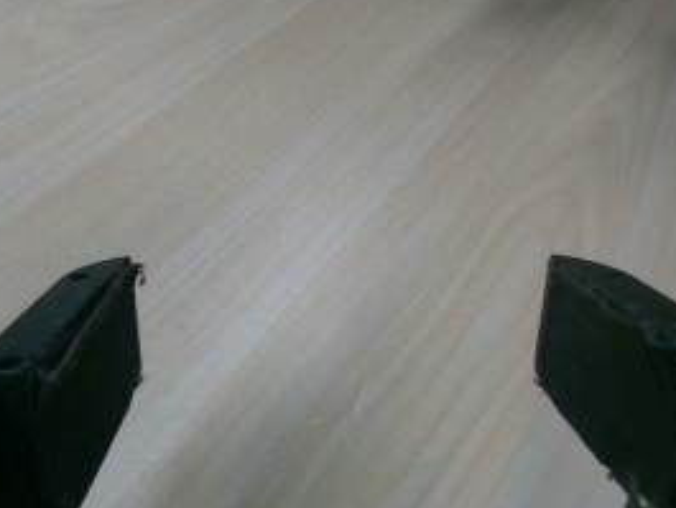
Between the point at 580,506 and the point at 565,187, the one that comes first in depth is the point at 580,506.
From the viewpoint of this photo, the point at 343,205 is 180 mm away.
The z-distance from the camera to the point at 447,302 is 165 mm.
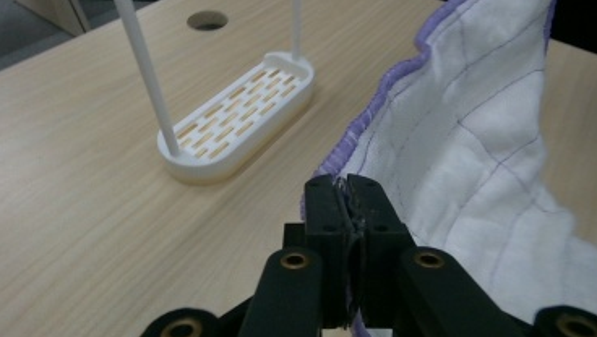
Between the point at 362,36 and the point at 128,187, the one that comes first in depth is the point at 128,187.
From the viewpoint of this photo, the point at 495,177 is 243 mm away.
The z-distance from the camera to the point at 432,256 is 69 mm.
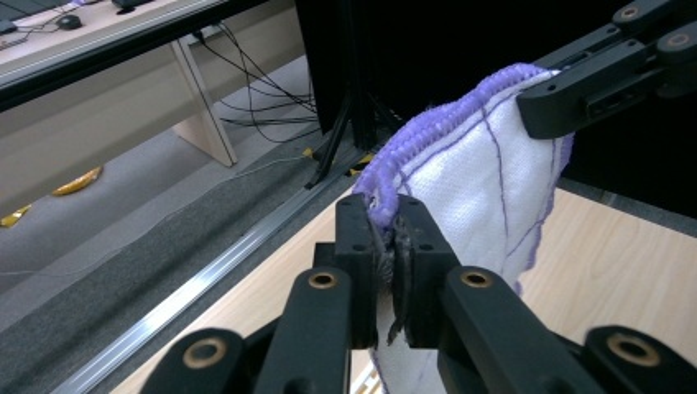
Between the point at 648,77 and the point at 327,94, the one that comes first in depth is the point at 648,77.
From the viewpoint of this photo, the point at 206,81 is 1498 mm away.
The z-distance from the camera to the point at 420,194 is 119 mm.
